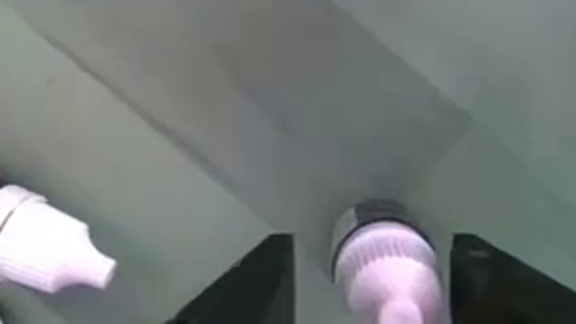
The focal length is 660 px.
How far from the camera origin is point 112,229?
0.14m

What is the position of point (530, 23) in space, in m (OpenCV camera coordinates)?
(0.049, -0.028, 0.131)

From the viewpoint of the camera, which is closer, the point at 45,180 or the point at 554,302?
the point at 554,302

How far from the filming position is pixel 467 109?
134 millimetres

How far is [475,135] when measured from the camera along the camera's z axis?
13.4cm

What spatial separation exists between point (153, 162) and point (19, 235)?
3.0 cm

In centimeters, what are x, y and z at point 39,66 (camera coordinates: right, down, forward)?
(-5.2, -2.0, 13.9)

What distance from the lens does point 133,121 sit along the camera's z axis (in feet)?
0.46

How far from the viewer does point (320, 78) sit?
13.5 centimetres

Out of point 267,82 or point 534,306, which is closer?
point 534,306

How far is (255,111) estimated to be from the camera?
0.449ft

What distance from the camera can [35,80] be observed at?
0.14 m

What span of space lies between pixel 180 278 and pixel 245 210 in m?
0.02

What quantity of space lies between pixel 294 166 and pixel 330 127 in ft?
0.04

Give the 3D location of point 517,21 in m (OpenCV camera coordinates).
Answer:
(0.047, -0.029, 0.132)

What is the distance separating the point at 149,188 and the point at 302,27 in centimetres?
4.6

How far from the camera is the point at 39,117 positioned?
0.14m

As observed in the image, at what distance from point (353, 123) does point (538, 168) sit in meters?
0.04

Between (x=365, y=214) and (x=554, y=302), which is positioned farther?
(x=365, y=214)

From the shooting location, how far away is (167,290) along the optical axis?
14.1cm
